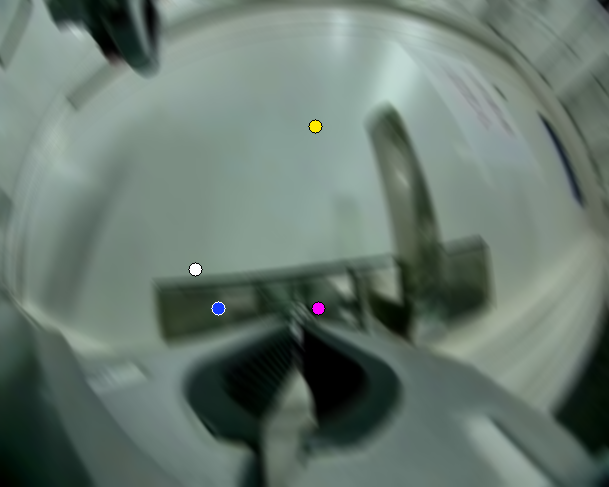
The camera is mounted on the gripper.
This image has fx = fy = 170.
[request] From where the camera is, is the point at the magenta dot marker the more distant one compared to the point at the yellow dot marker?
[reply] no
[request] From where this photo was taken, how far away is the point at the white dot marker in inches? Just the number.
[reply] 5.4
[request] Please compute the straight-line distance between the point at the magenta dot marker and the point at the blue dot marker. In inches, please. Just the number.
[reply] 3.1
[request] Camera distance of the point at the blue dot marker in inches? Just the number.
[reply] 5.0
